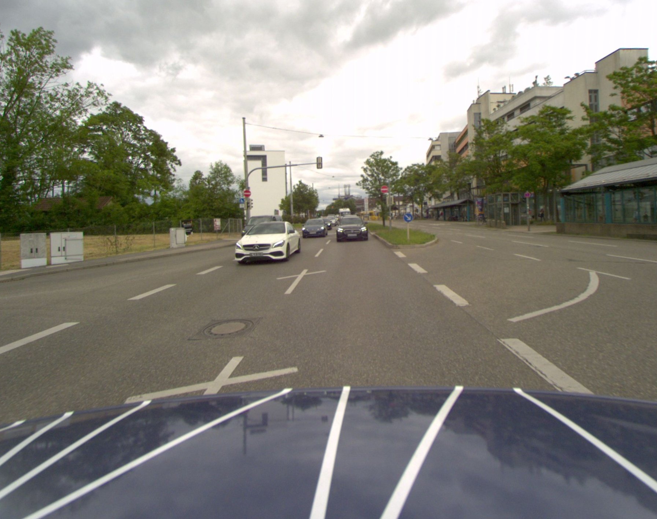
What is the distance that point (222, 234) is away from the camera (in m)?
31.8

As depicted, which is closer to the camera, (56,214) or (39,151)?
(39,151)

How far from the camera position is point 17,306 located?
25.9 feet

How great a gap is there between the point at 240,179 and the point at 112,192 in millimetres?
15570

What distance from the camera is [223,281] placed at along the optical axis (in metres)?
9.28

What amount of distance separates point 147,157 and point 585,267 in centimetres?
5012

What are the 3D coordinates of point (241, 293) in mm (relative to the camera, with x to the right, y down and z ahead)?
(-1895, 709, 7646)

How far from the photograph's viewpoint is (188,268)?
483 inches

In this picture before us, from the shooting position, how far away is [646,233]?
1565 cm

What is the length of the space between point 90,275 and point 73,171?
20.4 meters

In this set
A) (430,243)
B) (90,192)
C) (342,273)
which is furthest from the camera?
(90,192)

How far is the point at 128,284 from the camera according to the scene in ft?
31.9

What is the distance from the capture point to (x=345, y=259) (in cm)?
1237

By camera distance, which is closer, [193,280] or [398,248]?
[193,280]

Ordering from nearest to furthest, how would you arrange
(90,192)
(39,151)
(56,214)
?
(39,151) < (56,214) < (90,192)

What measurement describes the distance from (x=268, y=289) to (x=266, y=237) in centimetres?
433

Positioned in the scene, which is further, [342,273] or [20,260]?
[20,260]

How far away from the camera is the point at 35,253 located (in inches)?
588

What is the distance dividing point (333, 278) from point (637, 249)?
11484mm

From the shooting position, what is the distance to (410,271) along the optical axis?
844 centimetres

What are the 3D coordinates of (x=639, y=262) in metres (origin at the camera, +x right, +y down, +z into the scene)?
(8.56, 0.08, 8.69)

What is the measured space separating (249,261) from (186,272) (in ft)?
6.76

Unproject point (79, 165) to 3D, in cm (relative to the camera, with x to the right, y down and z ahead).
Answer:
(-2006, -775, 2755)
